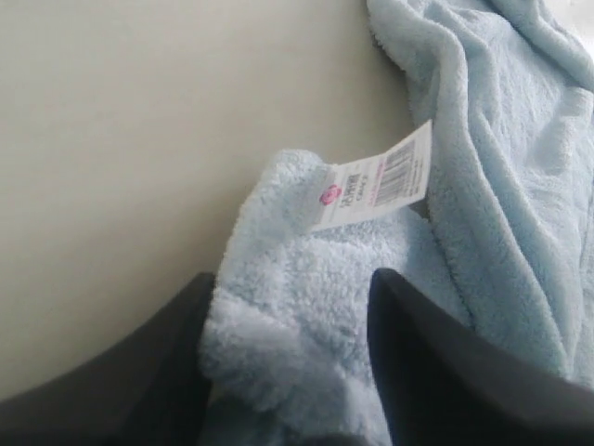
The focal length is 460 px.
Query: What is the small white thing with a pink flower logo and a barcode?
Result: A paper label
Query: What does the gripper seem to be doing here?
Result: Handling a light blue cloth
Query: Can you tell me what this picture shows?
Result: A dark two-fingered gripper is at a fluffy light blue cloth with a white label on it, lying on a plain pale surface.
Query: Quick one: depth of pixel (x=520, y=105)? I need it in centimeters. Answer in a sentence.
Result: I'd estimate 37 centimeters.
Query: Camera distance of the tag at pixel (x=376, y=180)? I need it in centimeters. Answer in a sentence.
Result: I'd say 14 centimeters.
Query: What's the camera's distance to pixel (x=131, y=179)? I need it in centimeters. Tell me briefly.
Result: Maybe 15 centimeters.
